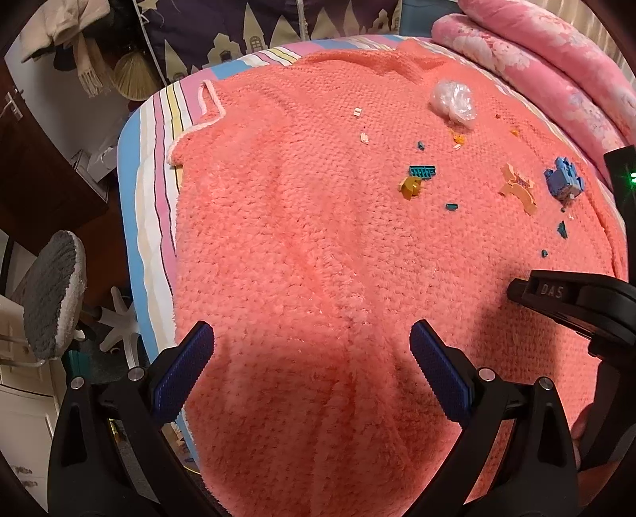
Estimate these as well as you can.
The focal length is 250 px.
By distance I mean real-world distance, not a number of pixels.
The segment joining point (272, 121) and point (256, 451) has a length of 12.1 inches.
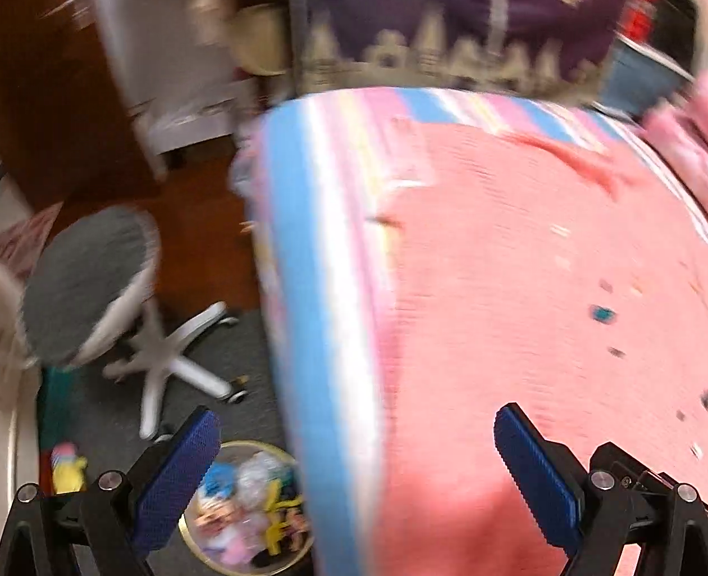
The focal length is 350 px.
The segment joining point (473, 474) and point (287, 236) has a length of 11.9 inches.
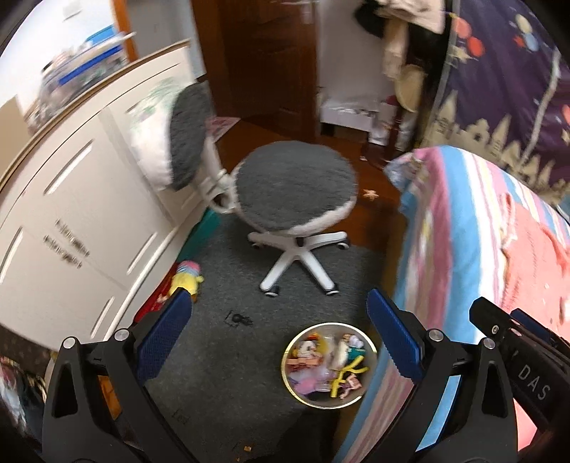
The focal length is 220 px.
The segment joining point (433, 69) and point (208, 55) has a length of 61.4 inches.
